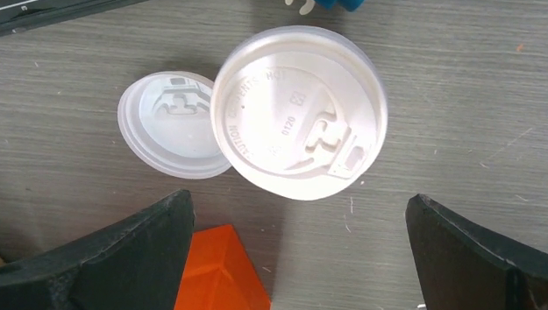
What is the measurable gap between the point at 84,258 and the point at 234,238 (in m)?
0.271

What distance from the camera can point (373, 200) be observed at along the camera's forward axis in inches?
12.50

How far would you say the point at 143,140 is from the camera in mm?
307

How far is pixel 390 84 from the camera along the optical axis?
0.867ft

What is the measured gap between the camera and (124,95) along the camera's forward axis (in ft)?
0.905

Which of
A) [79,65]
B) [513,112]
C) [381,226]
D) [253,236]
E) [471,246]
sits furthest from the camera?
[253,236]

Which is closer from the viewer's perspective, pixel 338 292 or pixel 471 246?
pixel 471 246

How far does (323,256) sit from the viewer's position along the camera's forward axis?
1.175 feet

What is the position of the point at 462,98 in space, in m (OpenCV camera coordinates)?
(0.136, -0.041, 0.261)

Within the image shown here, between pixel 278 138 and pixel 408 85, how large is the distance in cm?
12.9

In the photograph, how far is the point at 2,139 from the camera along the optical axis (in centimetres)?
34.3

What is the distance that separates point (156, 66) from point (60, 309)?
23.8 centimetres

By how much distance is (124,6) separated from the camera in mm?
247

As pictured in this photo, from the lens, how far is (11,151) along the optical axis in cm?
34.8

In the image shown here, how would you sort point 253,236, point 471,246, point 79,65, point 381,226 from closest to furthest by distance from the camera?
point 471,246 → point 79,65 → point 381,226 → point 253,236

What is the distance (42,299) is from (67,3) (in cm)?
23.9

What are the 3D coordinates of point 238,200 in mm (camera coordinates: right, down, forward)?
(-30, 40, 339)

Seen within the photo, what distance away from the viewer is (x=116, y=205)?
1.192ft

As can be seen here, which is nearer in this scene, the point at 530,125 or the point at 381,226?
the point at 530,125

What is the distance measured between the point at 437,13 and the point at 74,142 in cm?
30.0

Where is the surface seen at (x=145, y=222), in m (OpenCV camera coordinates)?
(-0.035, 0.019, 0.109)

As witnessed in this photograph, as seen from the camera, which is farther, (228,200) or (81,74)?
(228,200)

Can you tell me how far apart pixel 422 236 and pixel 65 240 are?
0.381m
